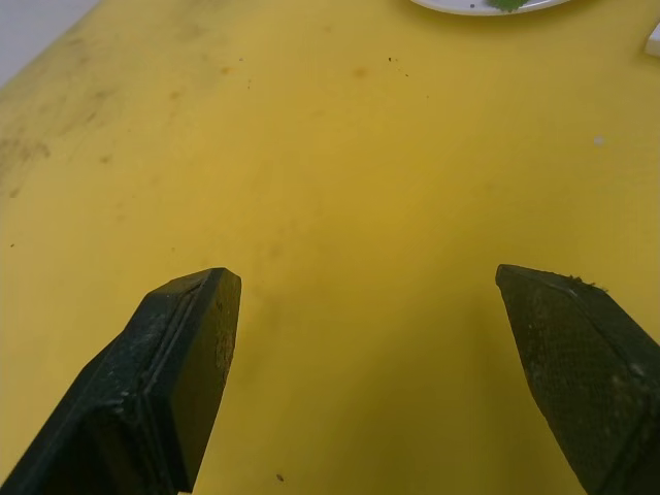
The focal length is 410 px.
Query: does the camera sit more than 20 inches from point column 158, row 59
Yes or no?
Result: no
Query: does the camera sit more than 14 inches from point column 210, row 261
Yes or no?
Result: no
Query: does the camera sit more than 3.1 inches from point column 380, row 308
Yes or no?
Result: yes
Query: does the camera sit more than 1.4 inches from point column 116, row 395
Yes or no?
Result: yes
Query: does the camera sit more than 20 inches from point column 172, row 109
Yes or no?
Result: no
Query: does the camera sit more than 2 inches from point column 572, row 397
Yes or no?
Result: yes
